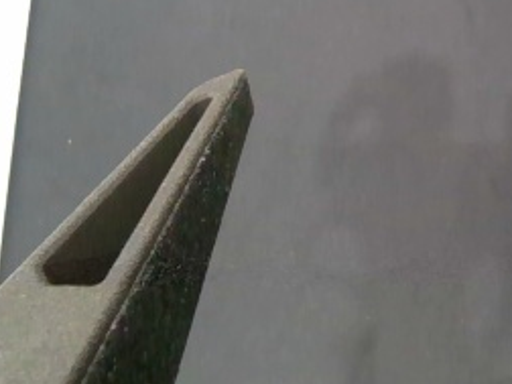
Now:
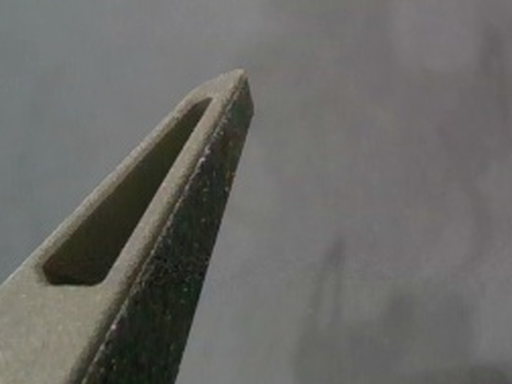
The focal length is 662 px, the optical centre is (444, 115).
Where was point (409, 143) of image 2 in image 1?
[465, 190]
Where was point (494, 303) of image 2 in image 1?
out of view
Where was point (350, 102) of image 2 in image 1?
[419, 153]
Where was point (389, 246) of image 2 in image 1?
[440, 275]
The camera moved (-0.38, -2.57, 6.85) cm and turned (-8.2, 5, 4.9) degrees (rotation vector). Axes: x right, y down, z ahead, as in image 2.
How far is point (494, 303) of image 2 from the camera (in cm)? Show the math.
Same point in image 1: out of view, so can't triangulate
Estimated depth ~ 32.0 cm
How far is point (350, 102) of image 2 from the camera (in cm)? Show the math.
Same point in image 1: (419, 153)
Lens distortion: small
Without the rotation = (419, 153) rotated by (8.2, -5, -4.9) degrees = (360, 63)
Parallax in y = 63 - 102 = -39 px
Pixels from centre = 63 - 115 = -52 px
Depth = (focal length * move down - pixels from centre * move ahead) / parallax = (662 * (-2.57) - (-52) * 6.85) / (-39) = (-1701.34 - (-356.2)) / (-39) = -1345.14 / (-39) = 34.5 cm
